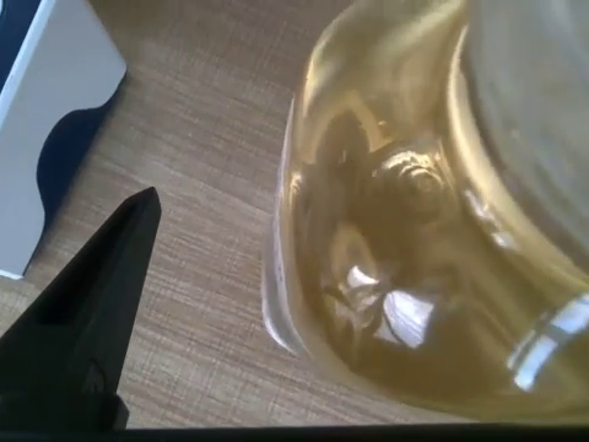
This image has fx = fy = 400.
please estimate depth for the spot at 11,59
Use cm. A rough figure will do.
13 centimeters
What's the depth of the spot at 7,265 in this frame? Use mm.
159 millimeters
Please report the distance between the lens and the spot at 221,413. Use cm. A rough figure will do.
17 centimeters
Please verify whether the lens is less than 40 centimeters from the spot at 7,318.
Yes
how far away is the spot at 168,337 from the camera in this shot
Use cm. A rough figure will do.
18 centimeters
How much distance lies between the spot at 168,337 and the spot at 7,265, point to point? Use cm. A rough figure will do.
7 centimeters
